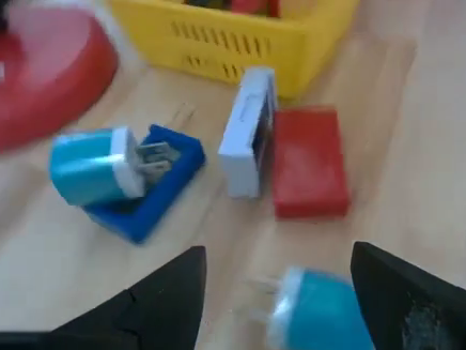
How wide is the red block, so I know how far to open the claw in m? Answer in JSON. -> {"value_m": 0.034}
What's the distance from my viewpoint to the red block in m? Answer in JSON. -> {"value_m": 0.173}
